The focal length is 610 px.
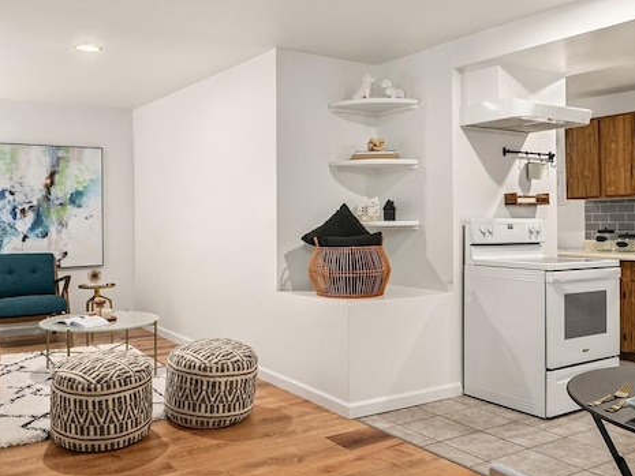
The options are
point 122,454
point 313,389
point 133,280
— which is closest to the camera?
point 122,454

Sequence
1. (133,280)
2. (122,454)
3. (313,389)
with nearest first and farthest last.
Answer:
(122,454), (313,389), (133,280)

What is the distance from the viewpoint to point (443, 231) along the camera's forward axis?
424 centimetres

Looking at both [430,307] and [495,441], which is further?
[430,307]

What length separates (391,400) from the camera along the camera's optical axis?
3875mm

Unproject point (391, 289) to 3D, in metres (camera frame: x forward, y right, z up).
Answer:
(4.43, 0.52, -0.37)

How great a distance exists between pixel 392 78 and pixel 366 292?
1.73m

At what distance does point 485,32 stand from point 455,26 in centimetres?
24

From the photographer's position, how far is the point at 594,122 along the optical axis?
19.1 feet

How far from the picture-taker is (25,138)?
6.07 meters

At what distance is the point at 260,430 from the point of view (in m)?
3.44

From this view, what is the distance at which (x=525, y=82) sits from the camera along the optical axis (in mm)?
4303

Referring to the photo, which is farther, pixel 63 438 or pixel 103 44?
pixel 103 44

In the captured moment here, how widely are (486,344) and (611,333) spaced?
0.78 m

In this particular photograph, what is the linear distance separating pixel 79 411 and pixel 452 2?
9.68 ft

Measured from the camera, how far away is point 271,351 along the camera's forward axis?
442 centimetres

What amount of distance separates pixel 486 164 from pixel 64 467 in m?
3.23

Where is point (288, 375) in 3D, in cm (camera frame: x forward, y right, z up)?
(424, -20, -95)

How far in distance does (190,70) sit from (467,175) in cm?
236

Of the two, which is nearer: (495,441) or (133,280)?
(495,441)

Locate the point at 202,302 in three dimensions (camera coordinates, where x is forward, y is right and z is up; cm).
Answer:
(534, -101, -56)

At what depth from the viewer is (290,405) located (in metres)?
3.90

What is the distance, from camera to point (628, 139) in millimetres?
5569
